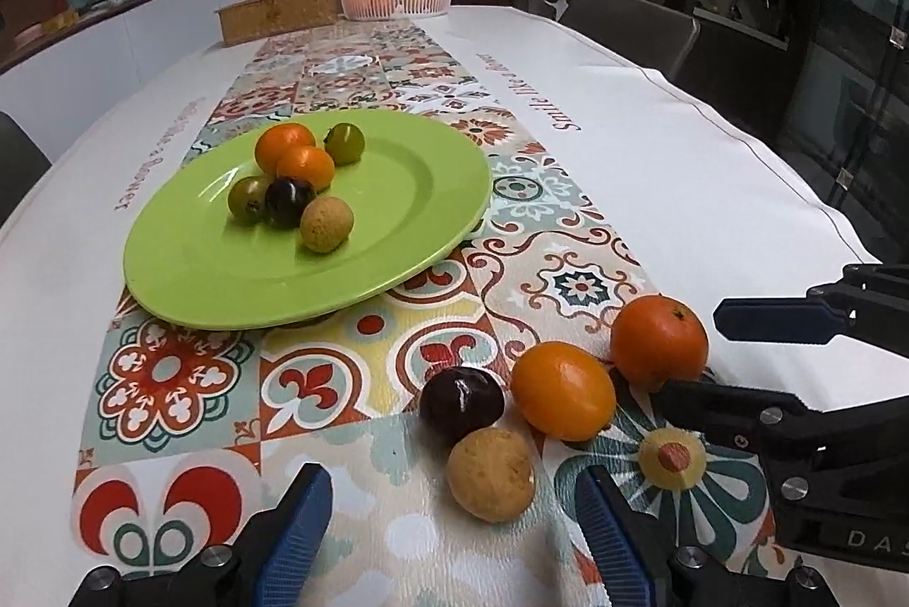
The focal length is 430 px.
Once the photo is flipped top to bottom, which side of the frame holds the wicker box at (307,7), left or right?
Left
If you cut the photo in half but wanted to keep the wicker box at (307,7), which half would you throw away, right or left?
Right
